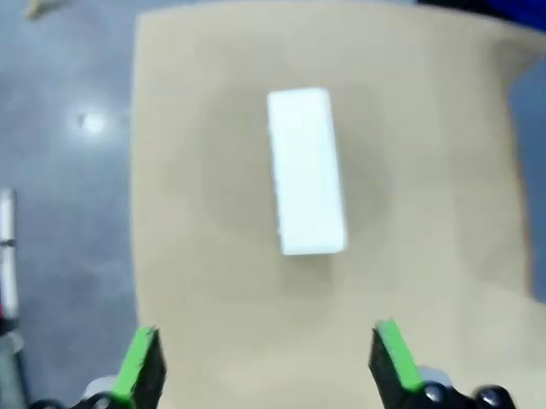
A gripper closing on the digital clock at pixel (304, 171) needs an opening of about 5.2 cm.
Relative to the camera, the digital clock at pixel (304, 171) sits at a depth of 28.5 cm.
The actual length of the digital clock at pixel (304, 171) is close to 13.4 cm.
